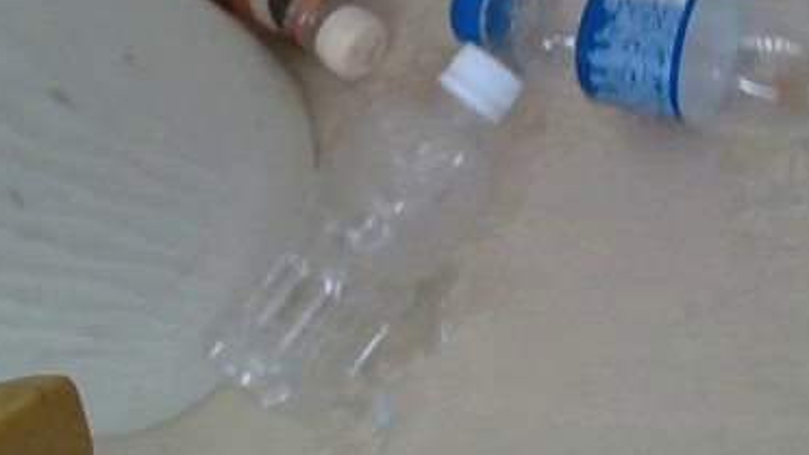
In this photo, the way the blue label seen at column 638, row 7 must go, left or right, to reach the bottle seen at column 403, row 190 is left.
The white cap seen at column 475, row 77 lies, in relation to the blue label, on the left side of it in the image.
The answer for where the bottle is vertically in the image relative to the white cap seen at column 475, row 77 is down.
